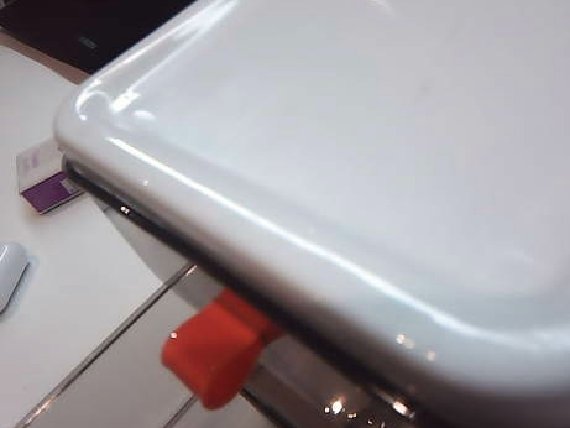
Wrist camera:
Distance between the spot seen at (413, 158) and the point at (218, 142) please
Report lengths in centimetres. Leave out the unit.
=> 3.7
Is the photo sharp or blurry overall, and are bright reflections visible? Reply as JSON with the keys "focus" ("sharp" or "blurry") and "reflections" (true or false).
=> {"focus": "blurry", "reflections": true}
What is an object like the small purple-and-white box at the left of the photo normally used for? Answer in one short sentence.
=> It is normally used for packaging and holding small items.
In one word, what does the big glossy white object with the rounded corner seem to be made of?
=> Plastic
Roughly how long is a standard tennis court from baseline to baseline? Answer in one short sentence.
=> A standard tennis court is about 24 metres (78 feet) long.
